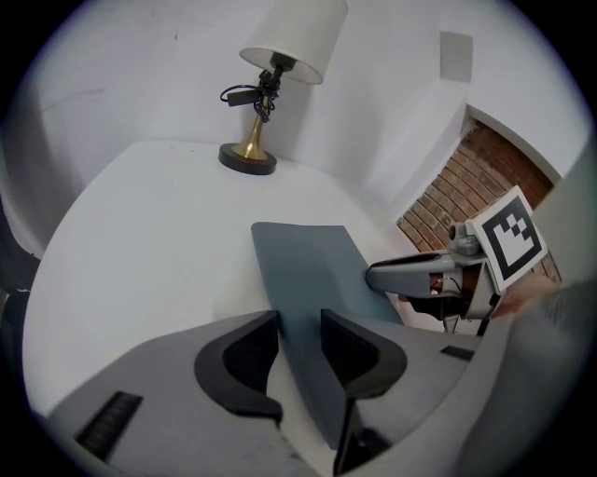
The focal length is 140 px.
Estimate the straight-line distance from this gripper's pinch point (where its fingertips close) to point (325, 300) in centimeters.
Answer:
3.0

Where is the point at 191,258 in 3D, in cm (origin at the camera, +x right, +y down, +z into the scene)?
(-9.9, 1.8, 11.0)

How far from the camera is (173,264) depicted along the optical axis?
0.323 ft

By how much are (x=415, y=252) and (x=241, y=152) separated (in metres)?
0.587

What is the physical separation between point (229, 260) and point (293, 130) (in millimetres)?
424

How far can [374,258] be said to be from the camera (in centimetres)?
24.6

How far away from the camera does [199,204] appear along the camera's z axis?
0.513 feet

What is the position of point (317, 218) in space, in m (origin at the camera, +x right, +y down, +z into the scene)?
(0.032, -0.037, 0.252)

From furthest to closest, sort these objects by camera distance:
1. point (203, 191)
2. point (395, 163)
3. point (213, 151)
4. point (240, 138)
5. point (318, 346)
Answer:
point (395, 163)
point (240, 138)
point (213, 151)
point (203, 191)
point (318, 346)

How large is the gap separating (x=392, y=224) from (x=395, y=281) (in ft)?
1.412

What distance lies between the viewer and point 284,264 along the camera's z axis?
141 mm

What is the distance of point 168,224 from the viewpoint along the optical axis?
0.118 metres

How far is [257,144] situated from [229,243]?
0.244 meters

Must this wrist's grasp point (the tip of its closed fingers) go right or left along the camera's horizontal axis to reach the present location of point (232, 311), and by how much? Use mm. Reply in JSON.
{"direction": "left", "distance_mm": 61}

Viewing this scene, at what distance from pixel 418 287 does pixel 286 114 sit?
47.7 centimetres

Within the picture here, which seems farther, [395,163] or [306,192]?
[395,163]

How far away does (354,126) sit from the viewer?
0.407 metres

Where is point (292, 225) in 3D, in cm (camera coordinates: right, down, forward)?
(-0.9, -1.6, 17.9)

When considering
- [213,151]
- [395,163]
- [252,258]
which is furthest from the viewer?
[395,163]

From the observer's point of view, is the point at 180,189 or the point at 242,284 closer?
the point at 242,284

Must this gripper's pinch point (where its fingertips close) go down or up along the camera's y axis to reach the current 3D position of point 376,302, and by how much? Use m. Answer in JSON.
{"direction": "down", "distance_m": 0.025}

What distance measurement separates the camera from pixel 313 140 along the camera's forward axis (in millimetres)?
410

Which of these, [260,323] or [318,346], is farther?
[318,346]

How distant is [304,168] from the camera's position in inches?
17.44

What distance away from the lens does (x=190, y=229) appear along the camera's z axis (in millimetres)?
129

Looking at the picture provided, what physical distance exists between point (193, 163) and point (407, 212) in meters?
0.964

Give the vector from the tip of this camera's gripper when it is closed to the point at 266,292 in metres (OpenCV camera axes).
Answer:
(-0.037, -0.006, 0.008)
